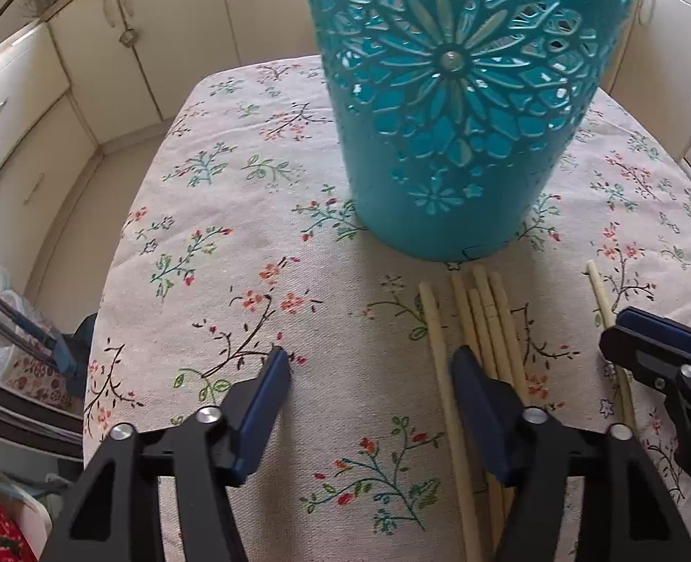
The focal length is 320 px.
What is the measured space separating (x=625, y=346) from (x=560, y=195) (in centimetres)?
11.0

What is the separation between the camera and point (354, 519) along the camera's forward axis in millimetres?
93

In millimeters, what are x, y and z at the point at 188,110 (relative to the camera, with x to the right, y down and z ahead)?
(-155, -162, 250)

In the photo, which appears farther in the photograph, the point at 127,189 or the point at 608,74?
the point at 127,189

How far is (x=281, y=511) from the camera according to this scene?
96 millimetres

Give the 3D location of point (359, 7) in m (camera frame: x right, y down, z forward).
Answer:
(0.002, -0.071, 0.060)

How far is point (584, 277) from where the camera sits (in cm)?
13.5

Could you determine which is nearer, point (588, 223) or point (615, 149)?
point (588, 223)

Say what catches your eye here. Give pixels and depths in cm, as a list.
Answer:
- teal basket (453,89): 7.0 cm
- floral tablecloth (226,297): 14.7 cm

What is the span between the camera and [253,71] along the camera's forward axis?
11.04 inches

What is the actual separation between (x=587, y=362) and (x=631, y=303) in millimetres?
53

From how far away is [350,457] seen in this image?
0.348 ft

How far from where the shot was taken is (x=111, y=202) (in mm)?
873

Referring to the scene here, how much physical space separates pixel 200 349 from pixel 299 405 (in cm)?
5.3

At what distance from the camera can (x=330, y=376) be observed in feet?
0.41

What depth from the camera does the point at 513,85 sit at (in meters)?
0.06

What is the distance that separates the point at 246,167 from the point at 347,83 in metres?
0.12

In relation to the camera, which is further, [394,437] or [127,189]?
[127,189]
